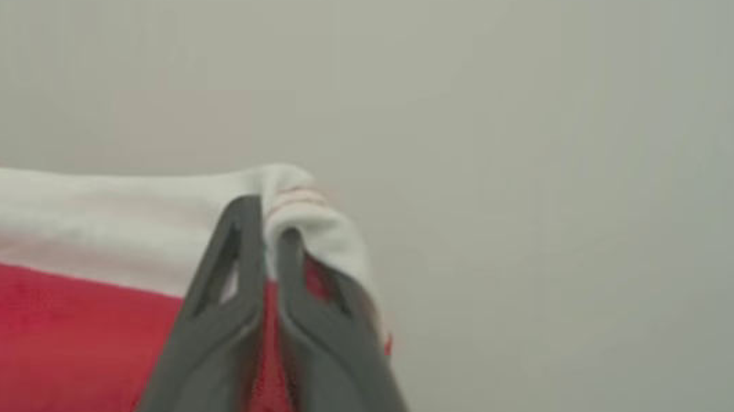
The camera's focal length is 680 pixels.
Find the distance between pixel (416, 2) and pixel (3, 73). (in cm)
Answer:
Approx. 23.7 centimeters
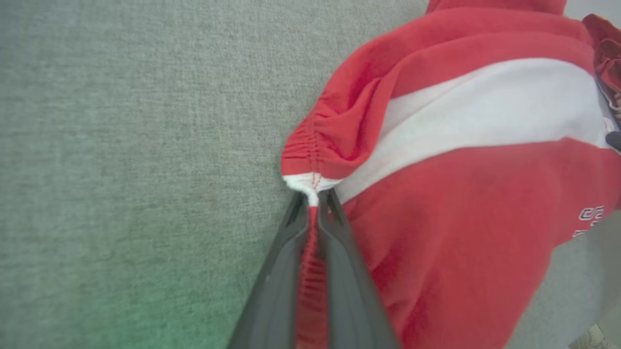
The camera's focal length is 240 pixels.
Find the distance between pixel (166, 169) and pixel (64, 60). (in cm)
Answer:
Approx. 5.9 centimeters
